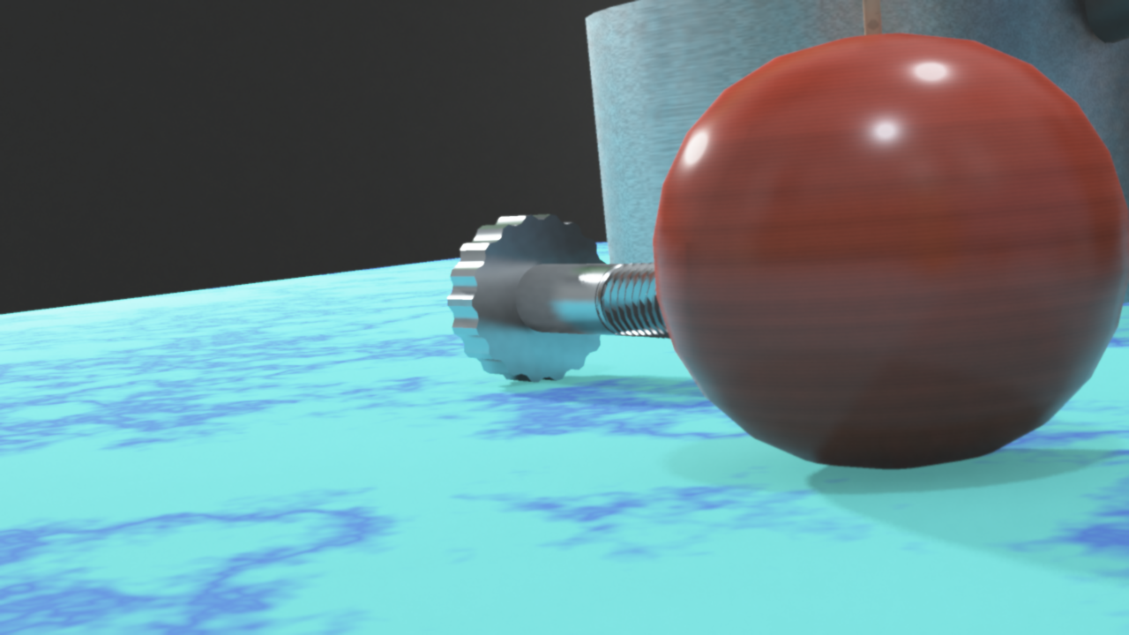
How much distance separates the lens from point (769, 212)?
0.236 metres

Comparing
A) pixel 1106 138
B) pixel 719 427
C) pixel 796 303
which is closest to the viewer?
pixel 796 303

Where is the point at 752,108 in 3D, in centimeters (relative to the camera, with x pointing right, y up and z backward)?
(2.6, 2.8, -24.5)

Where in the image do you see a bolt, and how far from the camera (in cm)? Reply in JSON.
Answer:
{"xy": [545, 298], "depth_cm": 39.6}

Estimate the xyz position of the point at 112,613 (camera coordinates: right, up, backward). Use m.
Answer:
(-0.051, -0.033, -0.203)

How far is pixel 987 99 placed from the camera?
9.31 inches

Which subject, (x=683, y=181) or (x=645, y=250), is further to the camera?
(x=645, y=250)

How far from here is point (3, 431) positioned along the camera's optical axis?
39.2cm

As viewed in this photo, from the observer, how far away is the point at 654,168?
1.690 ft

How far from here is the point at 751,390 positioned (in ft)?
0.805

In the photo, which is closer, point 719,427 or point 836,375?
point 836,375

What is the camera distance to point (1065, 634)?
0.541 ft

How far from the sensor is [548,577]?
0.674ft

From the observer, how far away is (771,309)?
23.7 centimetres

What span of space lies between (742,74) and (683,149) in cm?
23.7

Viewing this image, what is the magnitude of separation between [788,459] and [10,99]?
142.08 inches
